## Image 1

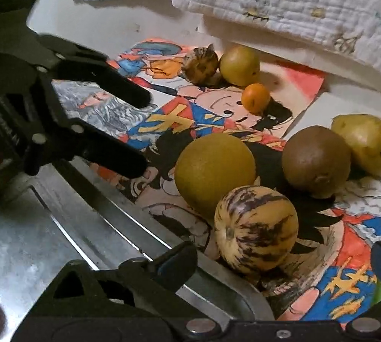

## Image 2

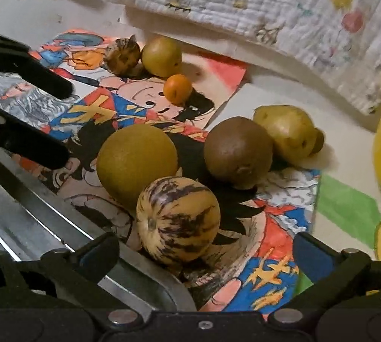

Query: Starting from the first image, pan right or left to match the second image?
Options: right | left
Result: right
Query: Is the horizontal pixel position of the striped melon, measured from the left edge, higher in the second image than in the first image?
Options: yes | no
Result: no
